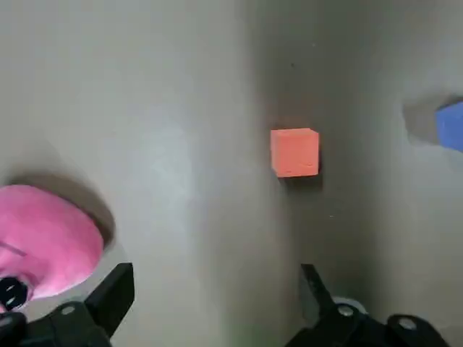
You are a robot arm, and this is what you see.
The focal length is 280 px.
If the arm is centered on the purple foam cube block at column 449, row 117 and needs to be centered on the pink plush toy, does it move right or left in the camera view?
Left.
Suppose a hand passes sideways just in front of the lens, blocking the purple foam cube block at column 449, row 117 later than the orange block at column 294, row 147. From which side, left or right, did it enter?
Left.
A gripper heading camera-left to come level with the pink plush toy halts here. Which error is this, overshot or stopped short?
Stopped short.
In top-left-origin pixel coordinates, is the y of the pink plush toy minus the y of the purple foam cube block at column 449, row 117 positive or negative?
Positive.
